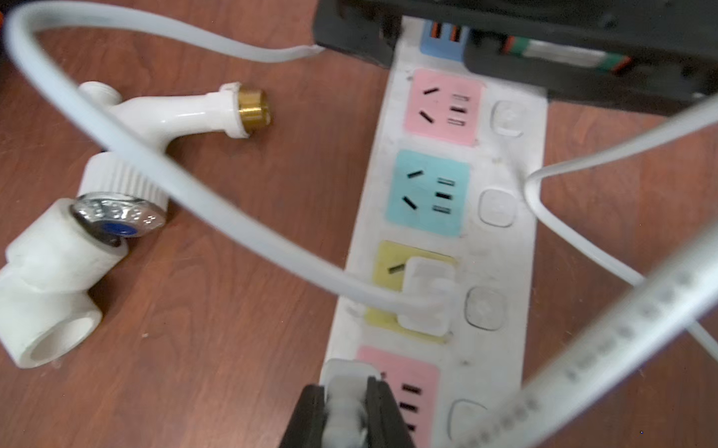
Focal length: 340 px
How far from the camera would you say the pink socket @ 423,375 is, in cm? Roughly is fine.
about 13 cm
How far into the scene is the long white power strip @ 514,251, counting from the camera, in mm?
about 139 mm
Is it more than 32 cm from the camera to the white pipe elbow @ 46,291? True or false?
false
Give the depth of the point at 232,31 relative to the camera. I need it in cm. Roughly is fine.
about 21 cm
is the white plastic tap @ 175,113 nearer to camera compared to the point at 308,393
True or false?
false
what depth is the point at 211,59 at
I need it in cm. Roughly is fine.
about 20 cm
